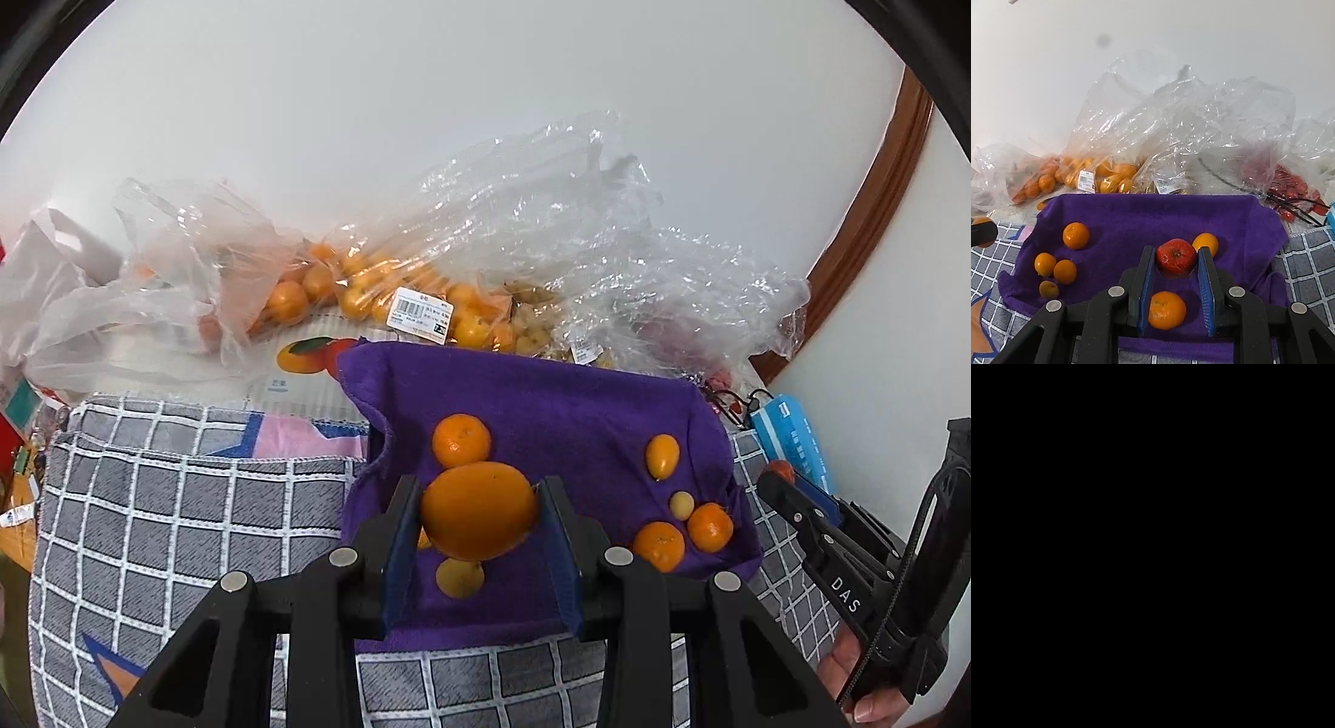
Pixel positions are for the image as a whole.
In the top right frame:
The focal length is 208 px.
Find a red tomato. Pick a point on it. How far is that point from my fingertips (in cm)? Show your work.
Where the fingertips would meet: pixel (1178, 257), depth: about 12.9 cm
Red tomato: pixel (1175, 257), depth: about 11.0 cm
Ahead = object depth - fingertip depth = 11.0 - 12.9 = -1.9 cm
Right of the fingertips: about -0.1 cm
Down from the fingertips: about -0.5 cm
Total distance = sqrt(ahead^2 + right^2 + down^2) = sqrt((-1.9)^2 + (-0.1)^2 + (-0.5)^2) = 2.0 cm
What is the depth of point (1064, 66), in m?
0.311
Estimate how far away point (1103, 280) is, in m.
0.242
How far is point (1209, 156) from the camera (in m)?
0.279
